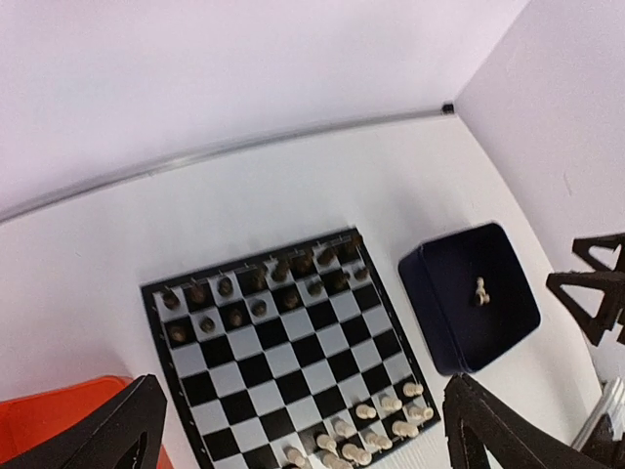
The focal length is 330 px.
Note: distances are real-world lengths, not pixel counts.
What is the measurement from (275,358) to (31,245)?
0.342m

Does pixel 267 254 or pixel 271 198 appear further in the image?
pixel 271 198

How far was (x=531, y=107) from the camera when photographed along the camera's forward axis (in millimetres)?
516

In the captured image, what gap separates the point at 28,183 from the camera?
341 mm

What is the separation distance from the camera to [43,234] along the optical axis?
341 millimetres

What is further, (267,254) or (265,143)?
(265,143)

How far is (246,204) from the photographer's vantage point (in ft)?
1.421

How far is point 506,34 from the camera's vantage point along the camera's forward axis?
502 millimetres

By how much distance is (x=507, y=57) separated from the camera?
52.1 cm

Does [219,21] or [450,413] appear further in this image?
[219,21]

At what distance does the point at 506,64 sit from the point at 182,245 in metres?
0.675

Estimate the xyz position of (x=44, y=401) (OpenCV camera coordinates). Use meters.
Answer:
(-0.262, 0.174, 0.235)

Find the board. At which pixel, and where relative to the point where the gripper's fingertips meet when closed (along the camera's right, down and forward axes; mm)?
(283, 352), offset (-21, 81, 253)

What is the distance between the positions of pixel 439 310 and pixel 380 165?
0.255 m

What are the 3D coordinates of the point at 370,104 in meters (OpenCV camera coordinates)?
(0.123, -0.228, 0.569)

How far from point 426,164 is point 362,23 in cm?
27.4

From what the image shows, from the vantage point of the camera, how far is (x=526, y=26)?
0.455 meters

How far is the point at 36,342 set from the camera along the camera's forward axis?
11.24 inches
